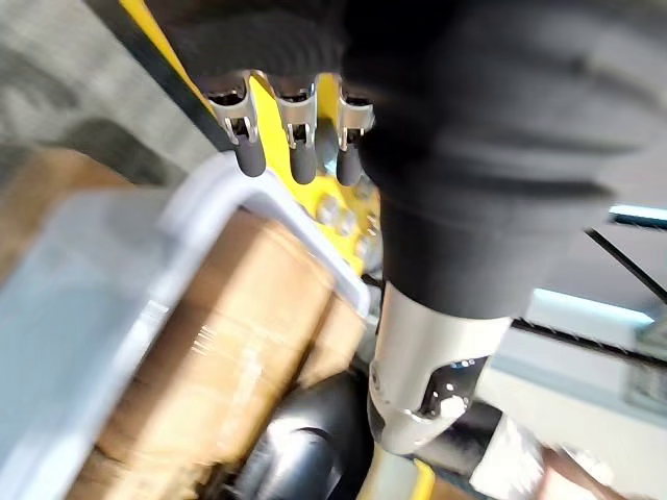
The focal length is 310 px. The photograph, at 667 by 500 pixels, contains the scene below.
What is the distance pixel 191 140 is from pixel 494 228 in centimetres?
71.5

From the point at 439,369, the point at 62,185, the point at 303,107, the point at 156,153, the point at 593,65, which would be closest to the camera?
the point at 593,65

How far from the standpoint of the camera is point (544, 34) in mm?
42

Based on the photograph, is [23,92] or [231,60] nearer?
[231,60]

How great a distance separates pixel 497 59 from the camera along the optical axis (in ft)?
0.154

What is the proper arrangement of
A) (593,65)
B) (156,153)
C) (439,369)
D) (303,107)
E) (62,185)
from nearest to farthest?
(593,65), (439,369), (303,107), (62,185), (156,153)

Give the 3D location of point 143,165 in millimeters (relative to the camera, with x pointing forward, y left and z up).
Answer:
(580, 366, 173)

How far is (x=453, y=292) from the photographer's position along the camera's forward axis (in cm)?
7.5

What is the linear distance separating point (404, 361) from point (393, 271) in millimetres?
38

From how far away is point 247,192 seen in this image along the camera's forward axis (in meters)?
0.249

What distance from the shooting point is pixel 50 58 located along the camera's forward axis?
443mm

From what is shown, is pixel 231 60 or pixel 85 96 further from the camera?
pixel 85 96

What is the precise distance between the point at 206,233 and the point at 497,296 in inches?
8.07

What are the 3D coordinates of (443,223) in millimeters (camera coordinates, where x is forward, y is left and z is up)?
(64, -21, 7)

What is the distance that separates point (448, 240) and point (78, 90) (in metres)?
0.645

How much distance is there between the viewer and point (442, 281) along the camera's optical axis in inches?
2.90

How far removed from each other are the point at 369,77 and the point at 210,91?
70 mm

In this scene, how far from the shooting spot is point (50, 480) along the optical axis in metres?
0.177

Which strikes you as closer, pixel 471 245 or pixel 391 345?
pixel 471 245

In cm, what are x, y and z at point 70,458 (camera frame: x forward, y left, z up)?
(18.2, 15.9, -11.7)

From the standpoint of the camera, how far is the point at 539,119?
5.1 cm

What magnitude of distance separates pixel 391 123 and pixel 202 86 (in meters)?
0.073

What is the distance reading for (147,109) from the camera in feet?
1.847
